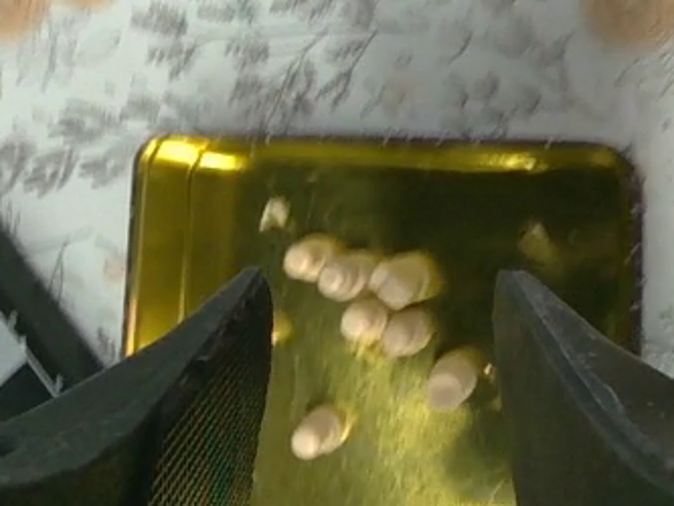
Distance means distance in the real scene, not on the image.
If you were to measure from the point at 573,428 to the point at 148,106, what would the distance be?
11.96 inches

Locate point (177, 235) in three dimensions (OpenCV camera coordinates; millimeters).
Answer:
(-59, -7, 332)

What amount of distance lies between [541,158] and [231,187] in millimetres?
122

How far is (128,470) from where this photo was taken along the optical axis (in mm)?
72

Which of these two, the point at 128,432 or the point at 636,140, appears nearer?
the point at 128,432

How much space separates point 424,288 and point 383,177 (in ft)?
0.154

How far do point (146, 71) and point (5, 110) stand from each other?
0.220 feet

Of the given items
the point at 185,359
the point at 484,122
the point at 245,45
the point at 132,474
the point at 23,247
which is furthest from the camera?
the point at 23,247

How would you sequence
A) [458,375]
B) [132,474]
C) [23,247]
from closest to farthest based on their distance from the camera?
[132,474] → [458,375] → [23,247]

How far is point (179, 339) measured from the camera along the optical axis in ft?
0.365

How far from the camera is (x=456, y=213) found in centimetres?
32.7

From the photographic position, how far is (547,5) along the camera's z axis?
32.0cm

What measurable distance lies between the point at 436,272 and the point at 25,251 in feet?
0.574

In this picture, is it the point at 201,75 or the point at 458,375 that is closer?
the point at 458,375

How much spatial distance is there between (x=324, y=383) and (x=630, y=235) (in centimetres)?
13.0

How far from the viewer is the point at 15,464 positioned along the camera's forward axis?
2.72 inches

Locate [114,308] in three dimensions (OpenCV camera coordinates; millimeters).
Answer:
(-90, 22, 367)

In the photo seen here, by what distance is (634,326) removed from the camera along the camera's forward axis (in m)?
0.280

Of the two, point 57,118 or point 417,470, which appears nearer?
point 417,470

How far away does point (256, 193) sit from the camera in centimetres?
34.6

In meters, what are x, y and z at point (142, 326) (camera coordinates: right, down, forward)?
(-0.067, 0.025, 0.313)

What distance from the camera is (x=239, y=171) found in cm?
34.7

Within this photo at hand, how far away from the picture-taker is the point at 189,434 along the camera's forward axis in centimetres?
9.0
